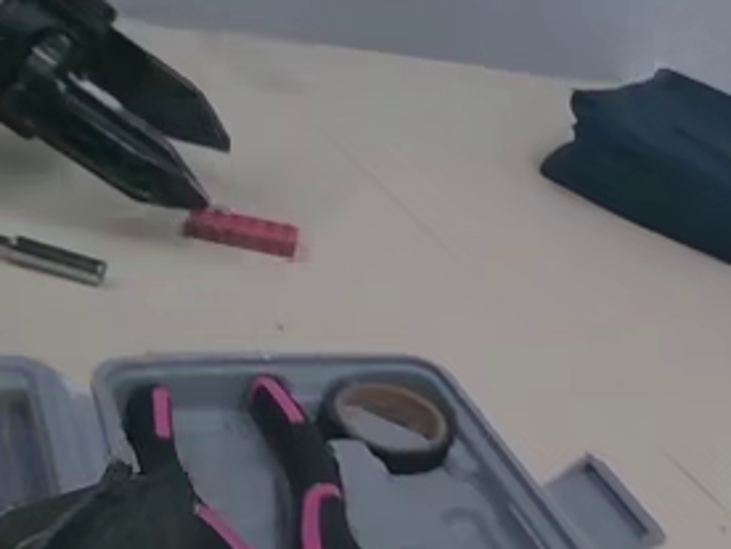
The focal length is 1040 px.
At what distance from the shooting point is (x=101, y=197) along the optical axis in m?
0.473

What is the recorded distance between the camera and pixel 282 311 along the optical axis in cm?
41.9

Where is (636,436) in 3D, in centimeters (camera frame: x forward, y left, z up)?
(38.9, -10.4, -6.1)

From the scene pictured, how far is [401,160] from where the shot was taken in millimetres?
632

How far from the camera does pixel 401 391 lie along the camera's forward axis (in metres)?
0.348

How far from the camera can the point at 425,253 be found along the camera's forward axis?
0.508m

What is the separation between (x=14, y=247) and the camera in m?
0.407

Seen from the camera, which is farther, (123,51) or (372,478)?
(123,51)

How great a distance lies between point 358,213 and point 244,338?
0.156 meters

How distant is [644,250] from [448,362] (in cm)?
22.2

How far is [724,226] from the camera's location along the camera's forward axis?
0.597m

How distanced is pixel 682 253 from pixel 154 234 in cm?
30.7

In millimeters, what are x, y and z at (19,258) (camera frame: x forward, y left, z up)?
(408, 127, 5)

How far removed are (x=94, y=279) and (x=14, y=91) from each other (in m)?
0.085

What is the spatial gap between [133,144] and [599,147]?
30.4cm

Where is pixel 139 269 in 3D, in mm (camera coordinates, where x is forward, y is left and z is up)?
(424, 87, 1)

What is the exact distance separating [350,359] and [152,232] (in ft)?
0.460

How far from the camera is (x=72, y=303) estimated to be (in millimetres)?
392

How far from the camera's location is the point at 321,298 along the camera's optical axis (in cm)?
43.9
